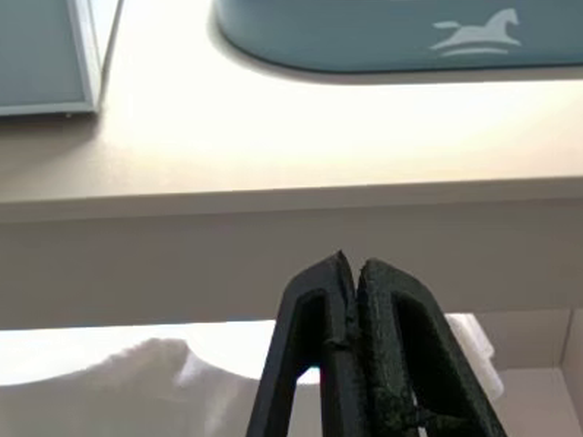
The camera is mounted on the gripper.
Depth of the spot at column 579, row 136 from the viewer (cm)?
56.5cm
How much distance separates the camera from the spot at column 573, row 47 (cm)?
63.0cm
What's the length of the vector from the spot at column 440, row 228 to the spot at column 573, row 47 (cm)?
17.1cm
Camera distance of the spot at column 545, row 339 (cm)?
108.1cm
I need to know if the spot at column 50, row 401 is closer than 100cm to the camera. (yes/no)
yes
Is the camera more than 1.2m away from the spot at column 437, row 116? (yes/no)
no
